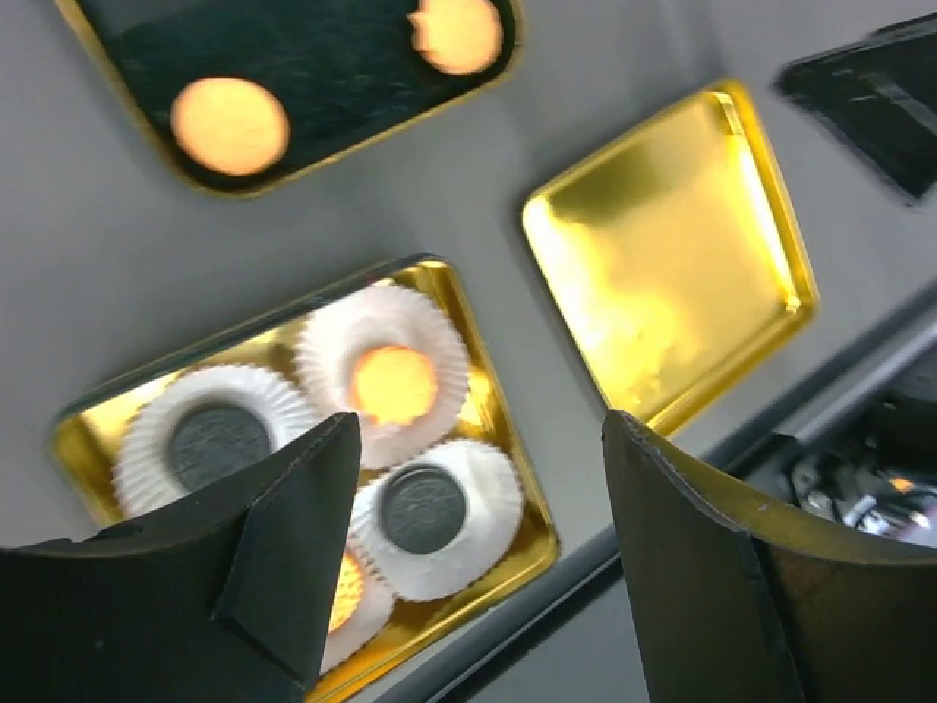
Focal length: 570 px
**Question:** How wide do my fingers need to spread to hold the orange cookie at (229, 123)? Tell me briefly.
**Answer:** Just about 4.8cm.

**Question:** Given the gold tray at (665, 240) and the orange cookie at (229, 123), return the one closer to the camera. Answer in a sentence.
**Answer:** The orange cookie is closer.

